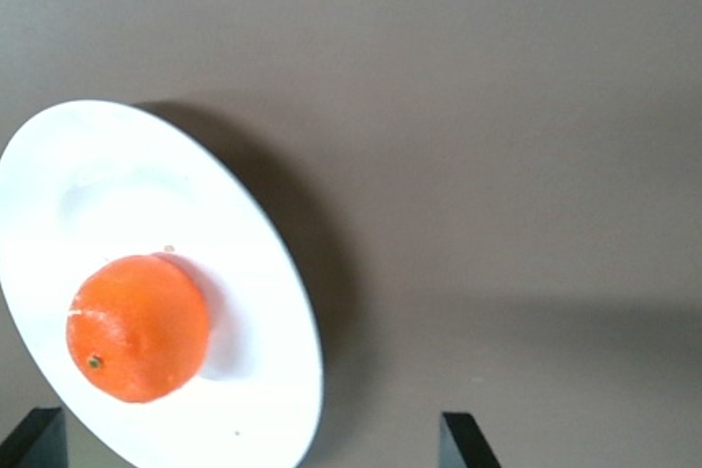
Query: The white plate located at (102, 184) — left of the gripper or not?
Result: yes
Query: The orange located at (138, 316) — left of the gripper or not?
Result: yes
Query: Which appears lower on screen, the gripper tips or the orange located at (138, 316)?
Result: the gripper tips
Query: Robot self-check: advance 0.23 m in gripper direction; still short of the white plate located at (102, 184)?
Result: no
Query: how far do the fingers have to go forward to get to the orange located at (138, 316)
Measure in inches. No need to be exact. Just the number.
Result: 5
